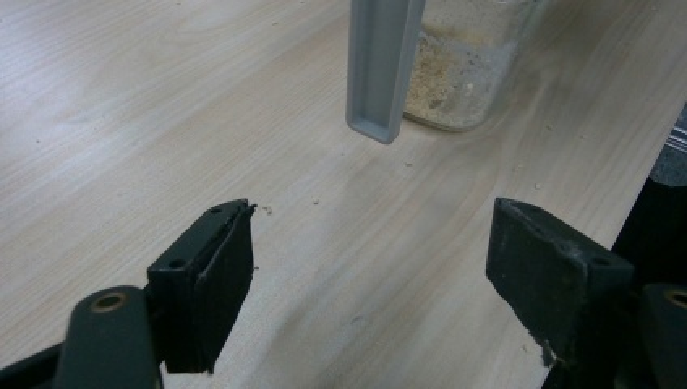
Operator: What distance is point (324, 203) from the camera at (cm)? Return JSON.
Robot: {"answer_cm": 15.3}
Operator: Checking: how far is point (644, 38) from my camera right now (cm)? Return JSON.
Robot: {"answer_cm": 21.5}
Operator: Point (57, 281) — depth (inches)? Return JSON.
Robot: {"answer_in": 5.3}
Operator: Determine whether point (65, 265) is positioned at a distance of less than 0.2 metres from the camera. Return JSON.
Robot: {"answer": true}
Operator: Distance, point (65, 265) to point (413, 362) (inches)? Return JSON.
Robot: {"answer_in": 5.4}
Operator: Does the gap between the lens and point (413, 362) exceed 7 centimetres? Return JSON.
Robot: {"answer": true}
